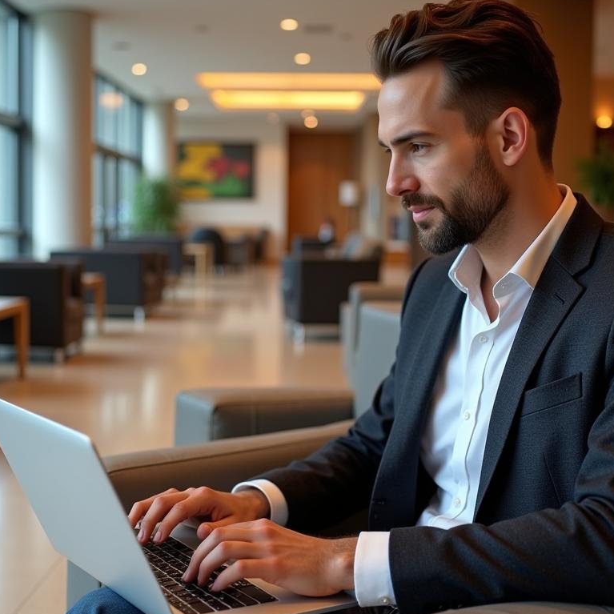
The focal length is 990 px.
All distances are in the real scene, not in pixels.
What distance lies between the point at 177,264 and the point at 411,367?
13.0 m

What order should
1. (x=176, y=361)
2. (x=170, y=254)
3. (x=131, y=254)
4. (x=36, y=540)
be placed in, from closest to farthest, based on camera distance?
(x=36, y=540) → (x=176, y=361) → (x=131, y=254) → (x=170, y=254)

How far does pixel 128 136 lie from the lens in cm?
1794

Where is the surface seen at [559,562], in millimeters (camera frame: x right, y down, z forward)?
(302, 306, 1186)

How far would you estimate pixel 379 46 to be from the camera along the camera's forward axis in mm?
1489

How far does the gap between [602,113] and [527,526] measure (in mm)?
16212

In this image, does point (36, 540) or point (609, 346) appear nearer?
point (609, 346)

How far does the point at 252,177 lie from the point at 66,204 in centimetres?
1204

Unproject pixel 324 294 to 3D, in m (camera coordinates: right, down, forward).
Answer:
(0.17, -0.12, 9.60)

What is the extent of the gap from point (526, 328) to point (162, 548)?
2.07 feet

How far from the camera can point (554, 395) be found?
1362mm

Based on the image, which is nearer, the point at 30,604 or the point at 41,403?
the point at 30,604

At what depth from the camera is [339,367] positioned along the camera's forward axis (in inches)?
307

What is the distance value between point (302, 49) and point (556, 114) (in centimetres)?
1244

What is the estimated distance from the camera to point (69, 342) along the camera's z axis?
7.88m

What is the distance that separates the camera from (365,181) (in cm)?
2252

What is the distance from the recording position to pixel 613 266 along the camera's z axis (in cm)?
139

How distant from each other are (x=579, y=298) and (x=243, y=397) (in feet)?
4.66

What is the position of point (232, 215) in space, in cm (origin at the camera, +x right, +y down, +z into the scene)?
(-173, -212, 2305)

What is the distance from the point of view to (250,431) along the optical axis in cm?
266

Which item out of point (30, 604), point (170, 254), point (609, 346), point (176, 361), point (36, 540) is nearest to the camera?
point (609, 346)

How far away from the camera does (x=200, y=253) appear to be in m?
15.2

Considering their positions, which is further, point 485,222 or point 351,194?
point 351,194
